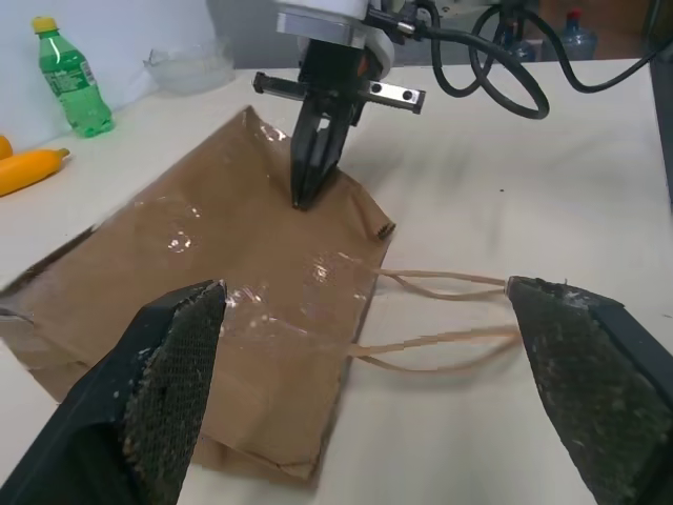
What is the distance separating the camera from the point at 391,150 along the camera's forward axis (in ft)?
1.394

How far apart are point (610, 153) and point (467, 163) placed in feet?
0.407

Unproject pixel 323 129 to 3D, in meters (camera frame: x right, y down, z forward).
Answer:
(-0.009, -0.086, 0.284)

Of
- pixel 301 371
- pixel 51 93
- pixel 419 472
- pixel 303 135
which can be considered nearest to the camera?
pixel 419 472

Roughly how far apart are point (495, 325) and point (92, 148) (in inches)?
23.81

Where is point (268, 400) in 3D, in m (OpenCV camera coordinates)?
(-0.035, 0.073, 0.211)

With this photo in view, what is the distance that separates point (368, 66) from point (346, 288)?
0.142m

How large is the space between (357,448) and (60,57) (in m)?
0.658

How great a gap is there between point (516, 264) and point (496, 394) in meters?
0.102

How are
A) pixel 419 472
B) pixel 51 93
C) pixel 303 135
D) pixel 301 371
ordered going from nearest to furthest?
pixel 419 472, pixel 301 371, pixel 303 135, pixel 51 93

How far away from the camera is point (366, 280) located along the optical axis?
27.2 cm

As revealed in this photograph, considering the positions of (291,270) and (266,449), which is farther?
(291,270)

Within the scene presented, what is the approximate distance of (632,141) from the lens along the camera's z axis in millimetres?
377

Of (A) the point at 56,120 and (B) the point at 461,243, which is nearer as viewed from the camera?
(B) the point at 461,243

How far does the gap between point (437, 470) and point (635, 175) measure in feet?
0.983

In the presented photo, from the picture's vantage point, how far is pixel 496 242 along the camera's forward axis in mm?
291

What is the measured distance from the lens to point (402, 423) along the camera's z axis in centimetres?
19.6

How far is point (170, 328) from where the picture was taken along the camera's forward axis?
0.231ft

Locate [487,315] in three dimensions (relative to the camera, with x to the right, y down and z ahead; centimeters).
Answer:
(8.7, 3.4, 24.0)

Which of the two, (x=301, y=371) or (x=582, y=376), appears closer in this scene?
(x=582, y=376)

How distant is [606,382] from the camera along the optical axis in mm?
67

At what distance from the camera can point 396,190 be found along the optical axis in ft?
1.181

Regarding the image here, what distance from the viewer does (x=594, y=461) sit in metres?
0.069
